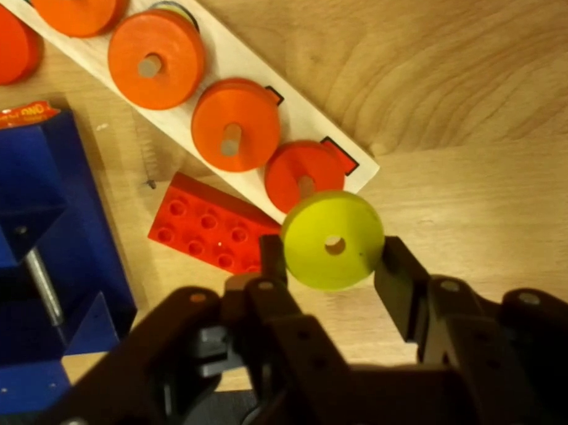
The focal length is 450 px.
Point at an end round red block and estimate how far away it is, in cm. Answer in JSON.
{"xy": [293, 172], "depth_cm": 20.5}
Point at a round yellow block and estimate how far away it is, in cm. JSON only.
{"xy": [321, 268], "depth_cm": 15.8}
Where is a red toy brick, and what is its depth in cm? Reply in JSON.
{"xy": [205, 221], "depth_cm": 22.2}
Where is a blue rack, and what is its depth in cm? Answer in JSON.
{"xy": [82, 165], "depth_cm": 22.1}
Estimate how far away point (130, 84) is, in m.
0.181
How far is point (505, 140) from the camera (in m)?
0.217
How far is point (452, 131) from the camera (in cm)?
21.6
